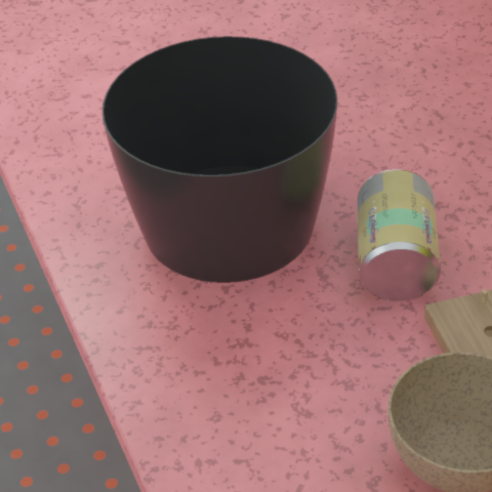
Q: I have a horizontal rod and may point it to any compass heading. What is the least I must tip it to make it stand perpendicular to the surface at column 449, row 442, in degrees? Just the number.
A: 90
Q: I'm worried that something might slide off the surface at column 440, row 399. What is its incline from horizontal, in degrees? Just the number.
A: 58
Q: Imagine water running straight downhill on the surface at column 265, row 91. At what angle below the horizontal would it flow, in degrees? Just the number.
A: 82
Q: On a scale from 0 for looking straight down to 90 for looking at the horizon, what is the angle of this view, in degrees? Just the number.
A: 47
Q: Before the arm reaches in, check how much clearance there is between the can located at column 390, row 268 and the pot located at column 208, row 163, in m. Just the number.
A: 0.034
